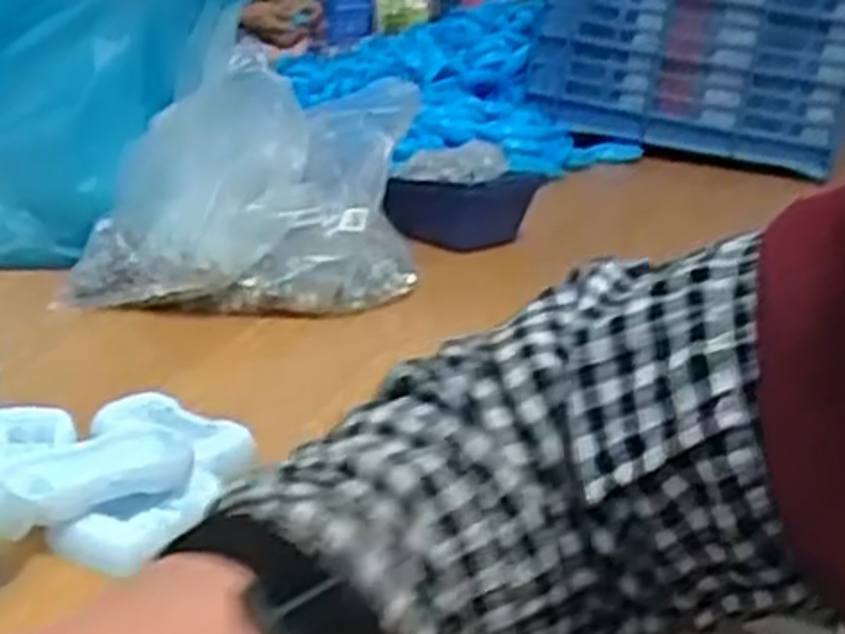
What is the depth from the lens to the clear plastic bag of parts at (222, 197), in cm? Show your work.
Opposite edges: (68, 275), (417, 275)
Actual size across the view ≈ 26.8 cm
Size in pixels = 417 - 68 = 349 px
Focal length ≈ 1180 px
Distance from the camera = focal length × actual size / size in pixels = 1180 × 26.8 / 349 = 90.6 cm
